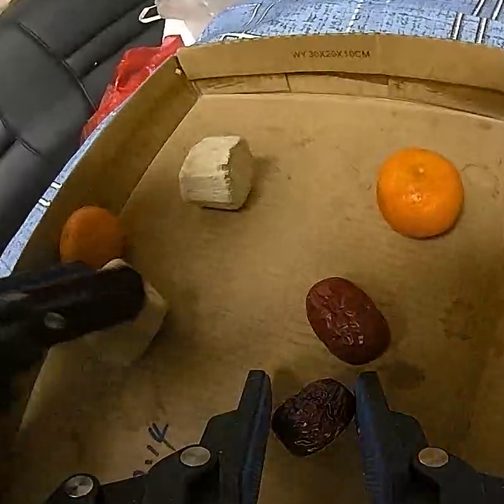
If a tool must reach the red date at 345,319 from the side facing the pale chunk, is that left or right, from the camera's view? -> left
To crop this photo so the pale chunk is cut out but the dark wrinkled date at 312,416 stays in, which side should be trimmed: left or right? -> left
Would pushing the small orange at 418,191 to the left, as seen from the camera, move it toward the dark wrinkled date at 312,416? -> yes
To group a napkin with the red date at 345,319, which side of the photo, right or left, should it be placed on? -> right
